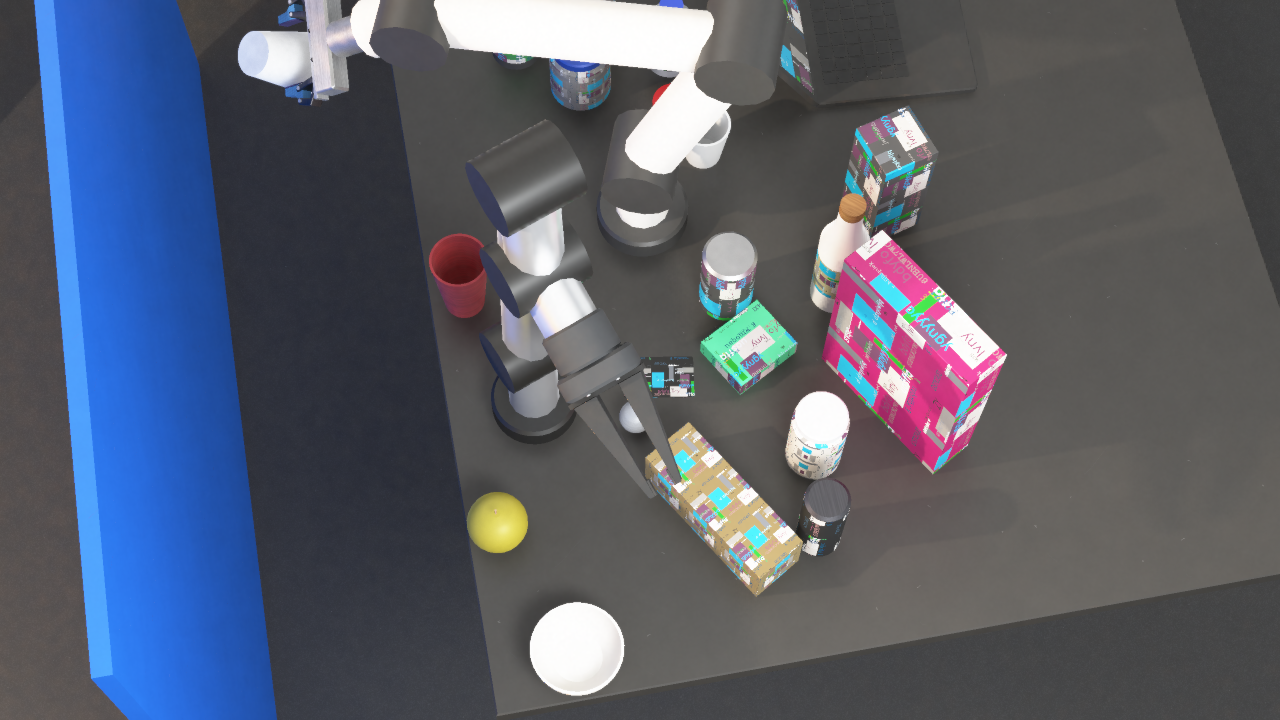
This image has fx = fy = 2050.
the bowl, width
[1] 51 centimetres
[2] 18 centimetres
[3] 30 centimetres
[4] 11 centimetres
Answer: 4
